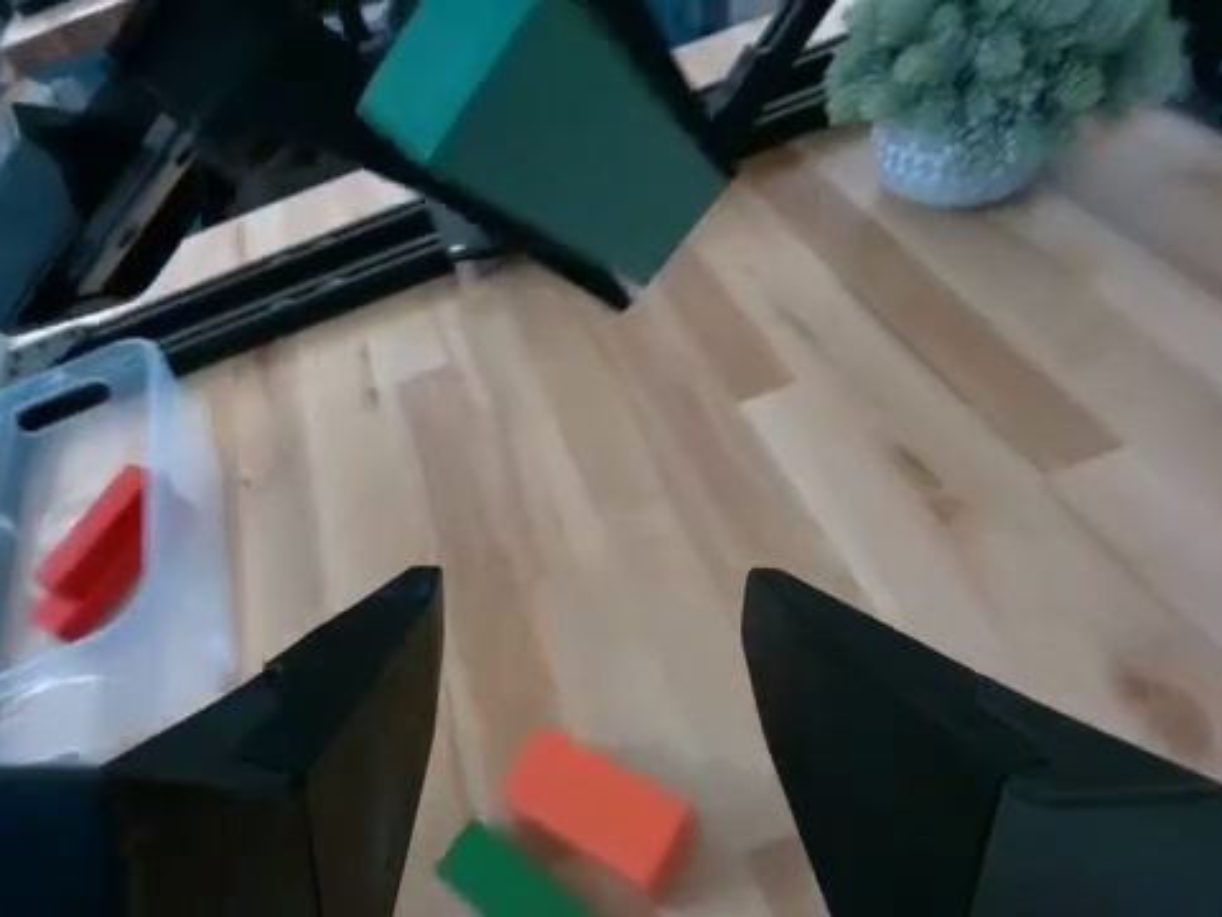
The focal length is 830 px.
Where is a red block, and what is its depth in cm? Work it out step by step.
Position in the image: (574, 798)
Opposite edges: (515, 760), (681, 855)
Size in the image = √((681 - 515)² + (855 - 760)²) = 191 px
Physical size ≈ 6.4 cm
Distance = focal length · physical size / size in the image = 830 · 6.4 / 191 = 27.8 cm
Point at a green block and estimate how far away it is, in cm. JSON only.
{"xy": [484, 867], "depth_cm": 28.7}
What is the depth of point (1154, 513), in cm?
32.0
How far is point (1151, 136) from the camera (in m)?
0.462
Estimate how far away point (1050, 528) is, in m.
0.327
